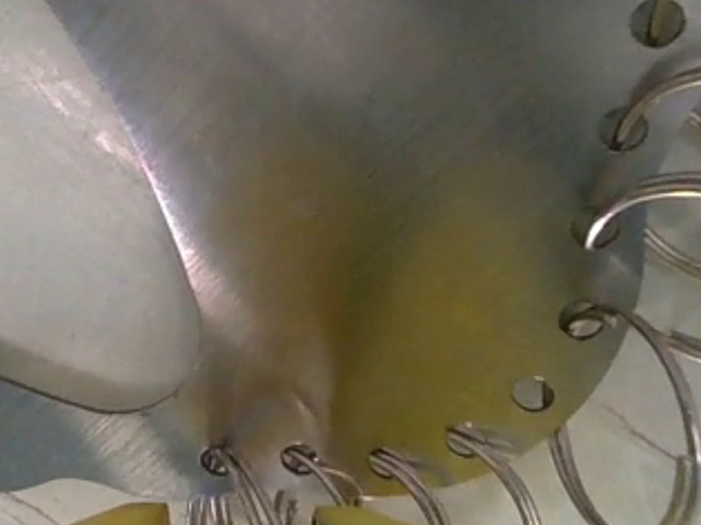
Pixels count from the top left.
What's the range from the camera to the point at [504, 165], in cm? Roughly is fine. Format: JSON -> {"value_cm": 9}
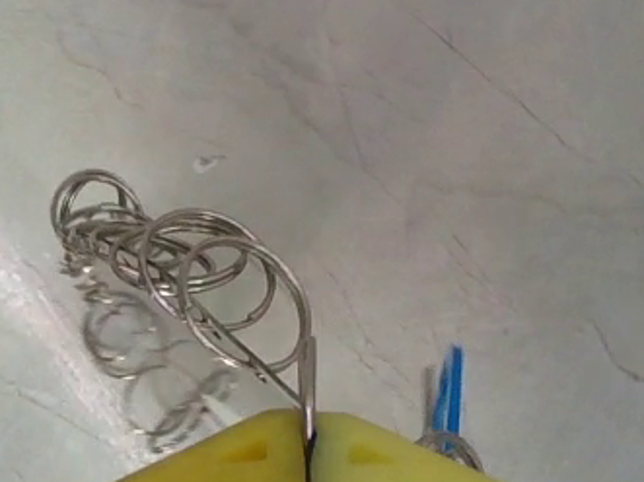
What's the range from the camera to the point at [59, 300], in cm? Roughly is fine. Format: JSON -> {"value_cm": 26}
